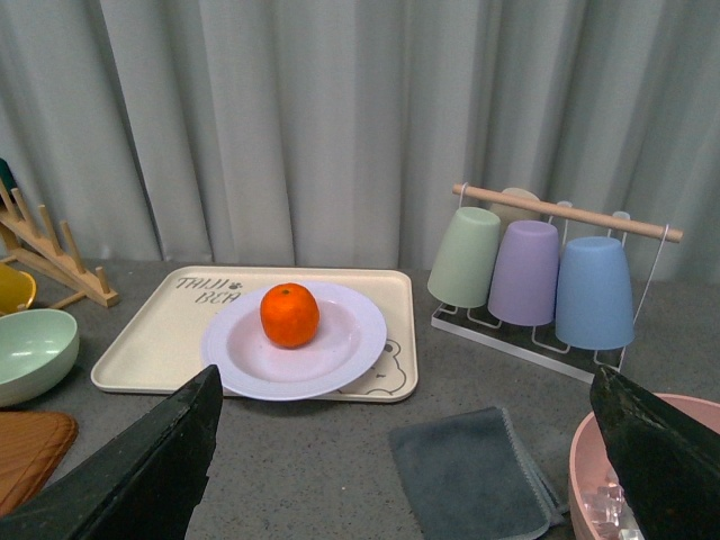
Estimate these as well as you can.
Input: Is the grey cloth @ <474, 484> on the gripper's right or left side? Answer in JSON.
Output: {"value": "right"}
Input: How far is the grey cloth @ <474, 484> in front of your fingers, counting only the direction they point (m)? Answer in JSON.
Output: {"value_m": 0.168}
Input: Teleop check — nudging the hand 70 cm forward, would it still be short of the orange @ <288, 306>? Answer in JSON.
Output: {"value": false}
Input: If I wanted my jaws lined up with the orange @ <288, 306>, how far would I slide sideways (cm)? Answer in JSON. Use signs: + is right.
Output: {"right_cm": -9.4}
